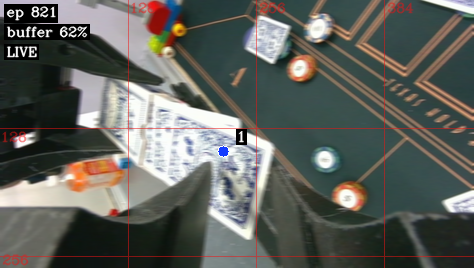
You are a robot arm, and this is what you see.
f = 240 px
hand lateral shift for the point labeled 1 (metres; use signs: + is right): -0.009
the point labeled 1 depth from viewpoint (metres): 0.155
